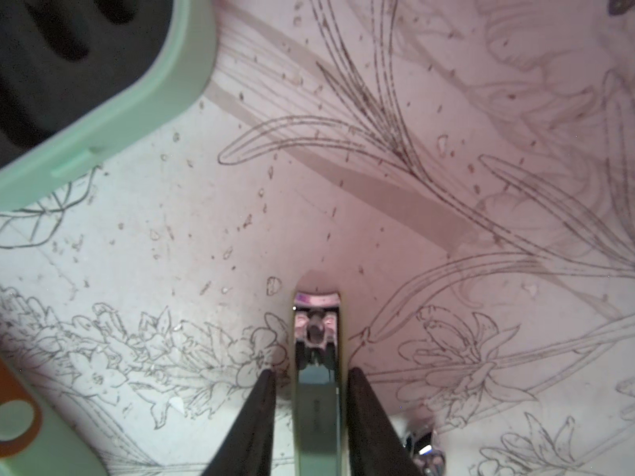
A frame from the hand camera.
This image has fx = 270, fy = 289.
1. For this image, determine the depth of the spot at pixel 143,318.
95mm
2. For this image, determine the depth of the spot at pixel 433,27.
80mm
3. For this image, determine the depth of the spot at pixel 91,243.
90mm
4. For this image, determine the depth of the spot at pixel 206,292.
94mm
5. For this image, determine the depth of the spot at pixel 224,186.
87mm
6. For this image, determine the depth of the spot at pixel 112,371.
99mm
